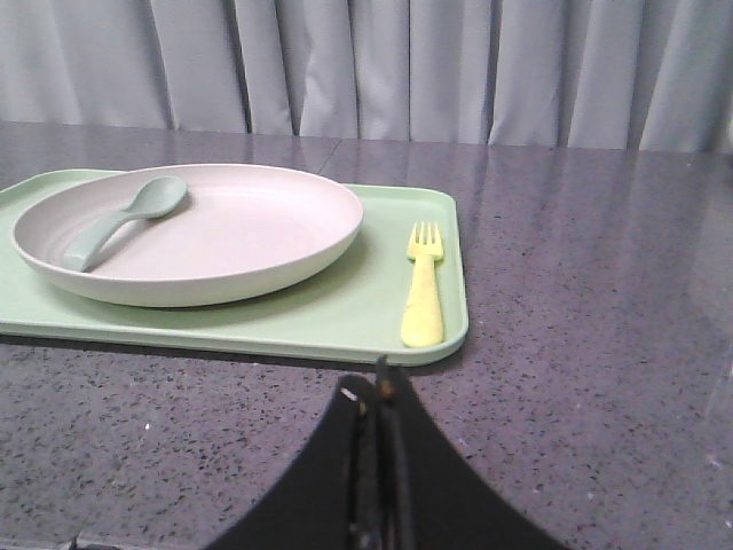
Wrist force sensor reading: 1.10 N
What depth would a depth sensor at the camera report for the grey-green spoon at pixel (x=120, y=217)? 402 millimeters
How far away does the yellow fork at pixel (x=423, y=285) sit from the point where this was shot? 344 millimeters
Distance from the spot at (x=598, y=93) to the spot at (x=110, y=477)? 669 millimeters
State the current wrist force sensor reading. The wrist force sensor reads 1.10 N.
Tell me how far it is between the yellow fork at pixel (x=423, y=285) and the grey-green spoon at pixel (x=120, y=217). 221 millimeters
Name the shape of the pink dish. Round and shallow
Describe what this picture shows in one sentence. A light-green tray holding a pink plate with a grey-green spoon on it and a yellow fork beside it sits on a dark speckled surface, with a pale curtain behind and a dark gripper in the foreground.
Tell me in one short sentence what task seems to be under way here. The robot seems to be setting or clearing tableware on a tray.
